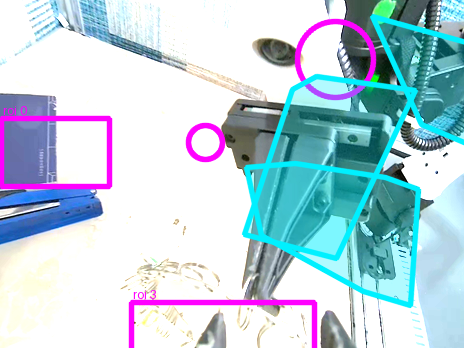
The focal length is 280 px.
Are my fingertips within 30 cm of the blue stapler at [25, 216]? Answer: No
